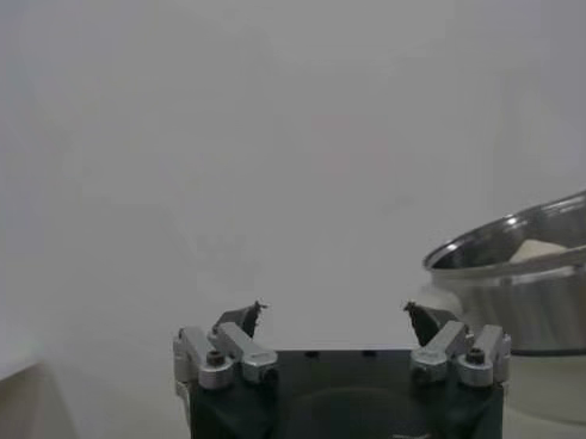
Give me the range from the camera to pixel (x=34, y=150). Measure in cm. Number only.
68.2

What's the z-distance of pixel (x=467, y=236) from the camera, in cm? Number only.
46.8

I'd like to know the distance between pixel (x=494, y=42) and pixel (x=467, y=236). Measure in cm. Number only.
39.6

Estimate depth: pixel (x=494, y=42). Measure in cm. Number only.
65.1

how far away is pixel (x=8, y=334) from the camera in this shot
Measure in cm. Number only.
69.2

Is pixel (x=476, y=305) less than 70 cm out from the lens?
yes

